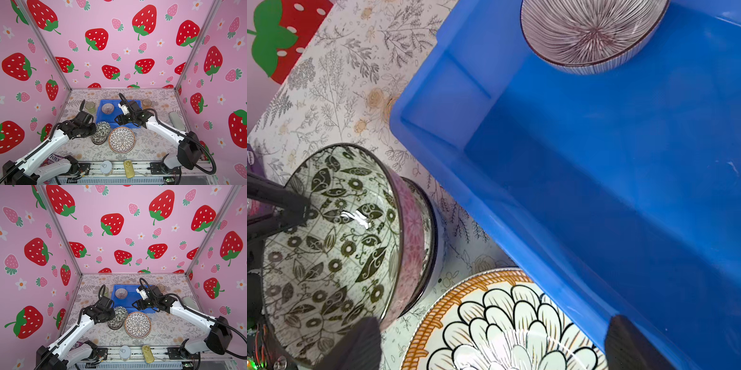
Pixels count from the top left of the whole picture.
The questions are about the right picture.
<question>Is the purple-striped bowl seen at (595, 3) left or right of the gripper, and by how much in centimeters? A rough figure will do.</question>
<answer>10 centimetres to the right</answer>
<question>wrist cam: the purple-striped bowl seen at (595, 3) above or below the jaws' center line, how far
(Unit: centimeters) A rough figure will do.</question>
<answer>7 centimetres up</answer>
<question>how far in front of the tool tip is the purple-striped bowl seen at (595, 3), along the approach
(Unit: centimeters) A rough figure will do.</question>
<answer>25 centimetres</answer>
